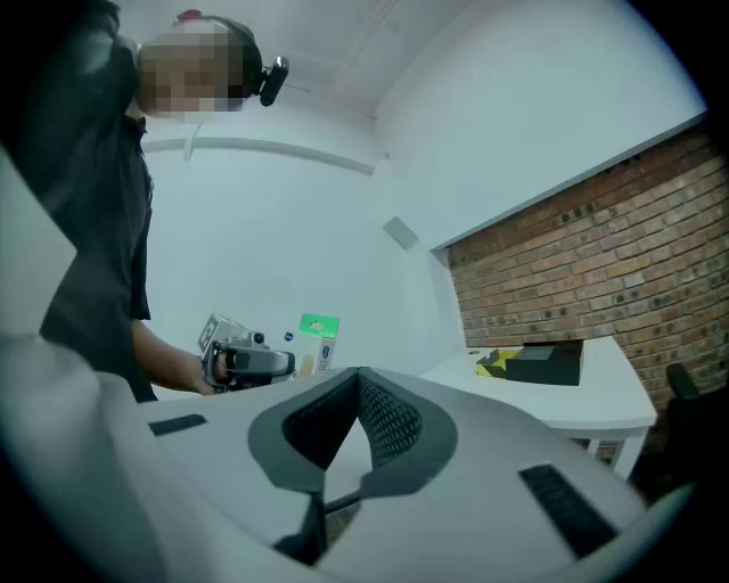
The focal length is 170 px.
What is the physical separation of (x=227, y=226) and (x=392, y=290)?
99.2cm

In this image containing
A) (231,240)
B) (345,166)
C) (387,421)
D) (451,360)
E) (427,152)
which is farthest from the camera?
(345,166)

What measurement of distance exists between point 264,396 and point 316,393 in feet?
0.079

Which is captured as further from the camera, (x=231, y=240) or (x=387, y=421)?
(x=231, y=240)

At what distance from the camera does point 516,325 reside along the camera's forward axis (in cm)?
72.2

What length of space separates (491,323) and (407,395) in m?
1.085

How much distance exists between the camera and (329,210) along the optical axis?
1005mm

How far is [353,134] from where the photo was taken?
1.244 m

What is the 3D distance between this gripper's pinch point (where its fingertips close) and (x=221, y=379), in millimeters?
209

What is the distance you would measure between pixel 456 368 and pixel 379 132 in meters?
2.104

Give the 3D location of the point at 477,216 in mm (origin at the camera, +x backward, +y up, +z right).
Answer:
(-766, 367, 610)

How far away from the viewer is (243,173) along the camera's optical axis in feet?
2.631

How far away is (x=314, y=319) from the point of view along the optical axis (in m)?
0.213

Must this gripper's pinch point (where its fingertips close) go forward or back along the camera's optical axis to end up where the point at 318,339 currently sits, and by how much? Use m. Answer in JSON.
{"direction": "forward", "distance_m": 0.073}

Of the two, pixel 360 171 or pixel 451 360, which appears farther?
pixel 360 171

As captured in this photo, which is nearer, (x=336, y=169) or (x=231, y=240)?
(x=231, y=240)

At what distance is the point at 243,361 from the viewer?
17.8cm

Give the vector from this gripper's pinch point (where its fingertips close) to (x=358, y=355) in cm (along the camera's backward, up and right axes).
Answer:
(-75.2, -30.8, -1.1)

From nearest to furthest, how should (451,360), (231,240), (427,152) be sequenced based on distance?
(231,240)
(451,360)
(427,152)

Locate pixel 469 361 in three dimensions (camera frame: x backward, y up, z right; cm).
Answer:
(-74.8, -38.1, 54.9)

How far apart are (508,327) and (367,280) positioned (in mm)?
847

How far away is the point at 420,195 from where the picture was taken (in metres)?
1.081

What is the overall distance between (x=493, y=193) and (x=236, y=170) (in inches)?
56.84

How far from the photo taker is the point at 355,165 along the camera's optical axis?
3.859 feet

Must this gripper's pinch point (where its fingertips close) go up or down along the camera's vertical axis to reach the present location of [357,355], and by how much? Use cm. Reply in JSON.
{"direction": "down", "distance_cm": 30.7}

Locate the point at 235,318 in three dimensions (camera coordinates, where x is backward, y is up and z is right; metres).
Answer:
(-0.651, -0.139, -0.556)

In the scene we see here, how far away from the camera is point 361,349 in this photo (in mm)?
876
